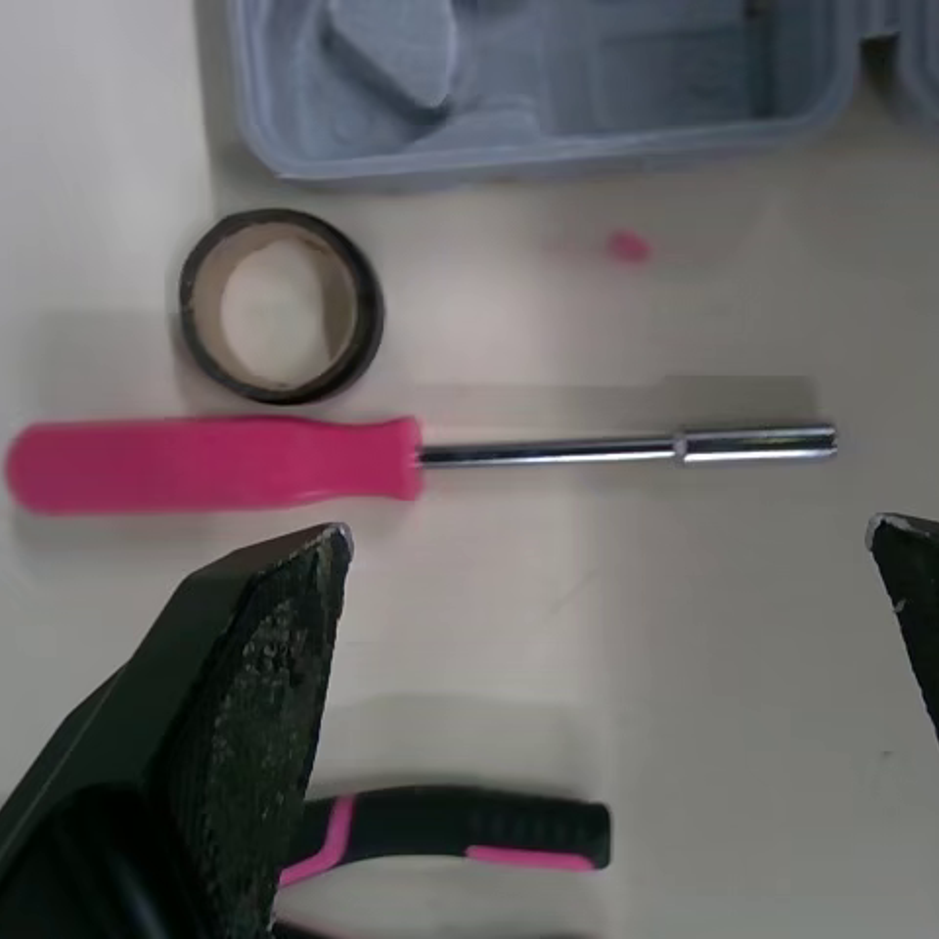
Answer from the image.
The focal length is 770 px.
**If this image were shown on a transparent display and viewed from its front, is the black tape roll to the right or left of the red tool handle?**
right

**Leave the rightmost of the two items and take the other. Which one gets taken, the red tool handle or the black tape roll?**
the red tool handle

